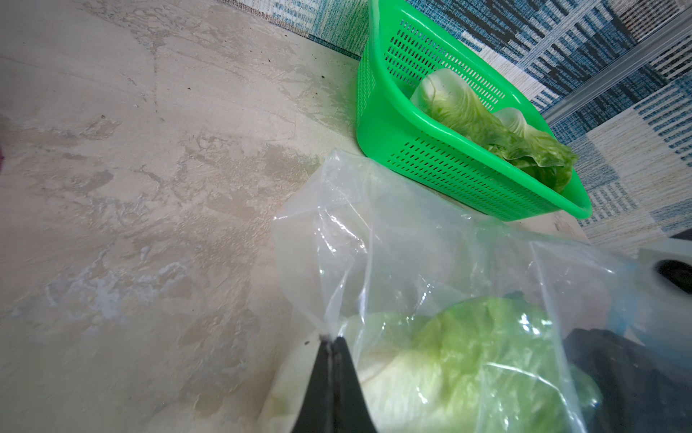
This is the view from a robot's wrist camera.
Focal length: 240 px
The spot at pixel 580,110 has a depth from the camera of 63.5 cm.
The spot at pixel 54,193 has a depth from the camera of 15.0 cm.
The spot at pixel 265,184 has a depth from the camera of 22.2 cm.
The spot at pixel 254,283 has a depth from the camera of 18.0 cm.
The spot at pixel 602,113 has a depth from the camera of 59.8 cm.
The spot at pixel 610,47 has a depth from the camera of 54.3 cm.
